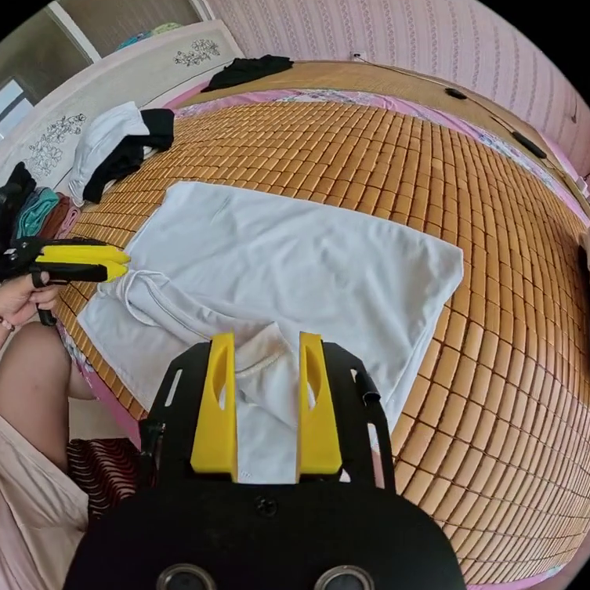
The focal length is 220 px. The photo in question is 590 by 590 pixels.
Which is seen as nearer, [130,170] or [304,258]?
[304,258]

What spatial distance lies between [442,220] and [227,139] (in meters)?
0.501

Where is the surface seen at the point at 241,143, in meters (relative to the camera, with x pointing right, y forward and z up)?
(-0.111, 0.444, 0.358)

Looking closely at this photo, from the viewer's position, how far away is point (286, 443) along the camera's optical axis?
167mm

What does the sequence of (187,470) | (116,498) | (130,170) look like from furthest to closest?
(130,170), (116,498), (187,470)

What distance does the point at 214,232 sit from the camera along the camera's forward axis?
12.27 inches

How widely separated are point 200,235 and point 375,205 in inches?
10.41

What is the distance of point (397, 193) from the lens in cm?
31.1

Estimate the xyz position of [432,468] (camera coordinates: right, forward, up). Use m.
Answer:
(0.144, 0.148, -0.159)

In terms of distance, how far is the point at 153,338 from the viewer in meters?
0.242

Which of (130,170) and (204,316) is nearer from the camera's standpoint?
(204,316)

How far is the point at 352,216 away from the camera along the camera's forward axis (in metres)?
0.288

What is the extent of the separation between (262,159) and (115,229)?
0.354 metres

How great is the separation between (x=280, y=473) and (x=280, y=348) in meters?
0.121

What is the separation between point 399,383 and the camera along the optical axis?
186 mm

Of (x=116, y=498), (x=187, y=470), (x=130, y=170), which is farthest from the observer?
(x=130, y=170)

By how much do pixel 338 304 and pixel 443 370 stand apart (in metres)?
0.132

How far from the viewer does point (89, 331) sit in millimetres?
265

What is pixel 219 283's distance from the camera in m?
0.265

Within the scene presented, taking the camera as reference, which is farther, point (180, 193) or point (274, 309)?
point (180, 193)

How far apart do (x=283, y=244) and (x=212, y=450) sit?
253mm

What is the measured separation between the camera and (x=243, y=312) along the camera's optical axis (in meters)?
0.241

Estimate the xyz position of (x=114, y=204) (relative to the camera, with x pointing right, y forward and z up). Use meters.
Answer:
(-0.483, 0.454, 0.278)
